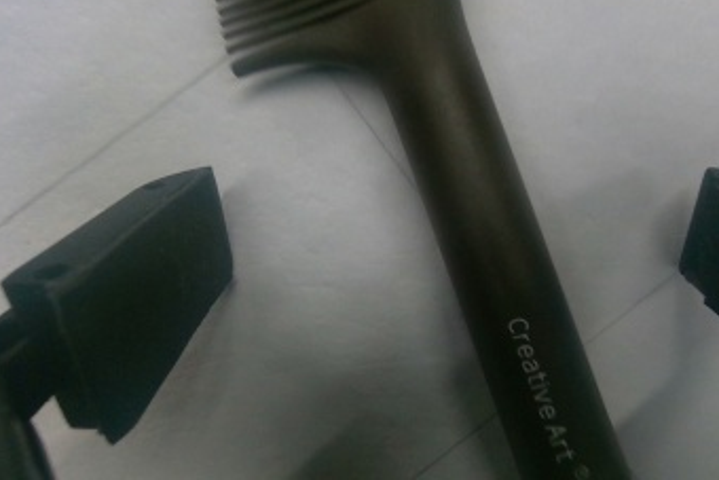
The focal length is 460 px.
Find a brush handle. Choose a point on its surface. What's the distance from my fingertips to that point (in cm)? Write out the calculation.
Where the fingertips would meet: at (445, 206), depth ≈ 10.8 cm
Brush handle: at (529, 347), depth ≈ 8.1 cm
Forward = object depth - fingertip depth = 8.1 - 10.8 = -2.7 cm
Right of the fingertips ≈ 1.4 cm
Down from the fingertips ≈ 2.6 cm
Straight-line distance = √(forward² + right² + down²) = √((-2.7)² + 1.4² + 2.6²) = 4.0 cm
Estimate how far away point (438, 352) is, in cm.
9.7
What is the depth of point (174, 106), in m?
0.095
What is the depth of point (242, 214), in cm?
9.5
